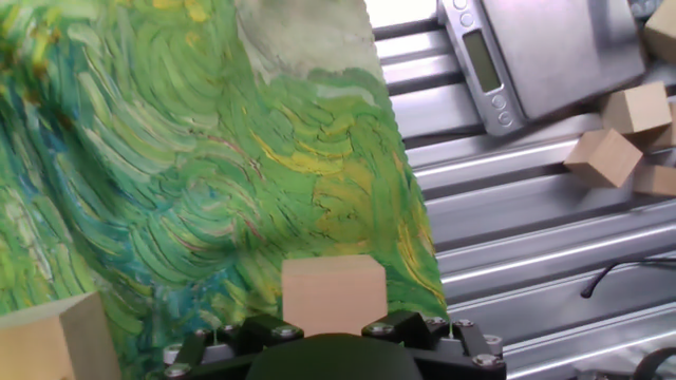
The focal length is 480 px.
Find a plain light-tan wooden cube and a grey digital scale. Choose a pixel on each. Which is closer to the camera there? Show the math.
Plain light-tan wooden cube: at (334, 290), depth ≈ 27.5 cm
Grey digital scale: at (547, 52), depth ≈ 32.4 cm
Depths: 27.5 < 32.4
Answer: plain light-tan wooden cube
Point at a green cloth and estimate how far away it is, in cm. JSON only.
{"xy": [203, 157], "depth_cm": 31.8}
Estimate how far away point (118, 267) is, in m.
0.302
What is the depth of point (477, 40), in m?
0.324
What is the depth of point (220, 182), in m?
0.319
